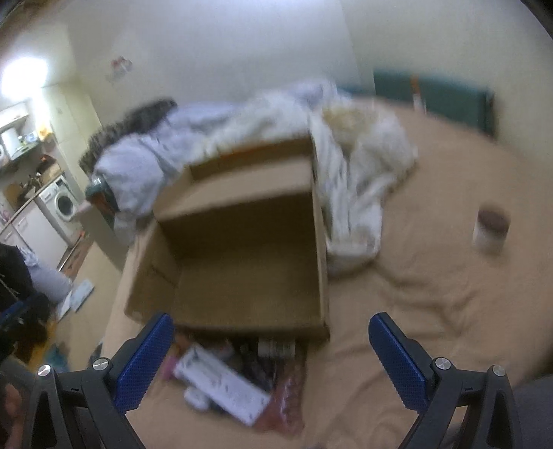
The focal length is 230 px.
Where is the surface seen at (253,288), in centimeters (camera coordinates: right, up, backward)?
(-3.5, -9.7, -34.7)

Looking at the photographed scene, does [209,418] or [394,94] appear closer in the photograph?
[209,418]

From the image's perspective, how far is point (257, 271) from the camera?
1.197ft

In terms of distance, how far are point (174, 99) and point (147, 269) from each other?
1.589m

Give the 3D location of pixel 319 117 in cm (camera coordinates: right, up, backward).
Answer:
(10.9, 27.7, -54.4)

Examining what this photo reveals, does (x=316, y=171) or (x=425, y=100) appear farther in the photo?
(x=425, y=100)

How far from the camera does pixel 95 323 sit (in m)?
1.009

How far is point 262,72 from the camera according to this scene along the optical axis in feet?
4.736

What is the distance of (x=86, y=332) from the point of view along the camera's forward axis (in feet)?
3.164

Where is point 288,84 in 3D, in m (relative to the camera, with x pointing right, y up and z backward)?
(0.096, 1.065, -1.523)

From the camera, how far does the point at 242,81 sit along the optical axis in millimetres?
1466

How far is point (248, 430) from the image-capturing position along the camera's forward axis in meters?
0.194

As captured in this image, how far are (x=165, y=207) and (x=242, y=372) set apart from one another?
32.1cm

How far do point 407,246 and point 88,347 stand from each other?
1.561 metres

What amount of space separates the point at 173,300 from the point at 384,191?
1.473 feet

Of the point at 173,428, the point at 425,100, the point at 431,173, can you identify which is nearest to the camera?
the point at 173,428

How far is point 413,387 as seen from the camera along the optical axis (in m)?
0.058

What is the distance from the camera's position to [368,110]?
0.511 metres

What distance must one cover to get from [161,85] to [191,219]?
5.232ft

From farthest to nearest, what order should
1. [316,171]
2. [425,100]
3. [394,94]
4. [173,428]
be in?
[394,94]
[425,100]
[316,171]
[173,428]

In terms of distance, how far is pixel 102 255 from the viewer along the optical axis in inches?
65.15

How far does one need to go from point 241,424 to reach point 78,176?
3.537 meters

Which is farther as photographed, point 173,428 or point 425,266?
point 425,266
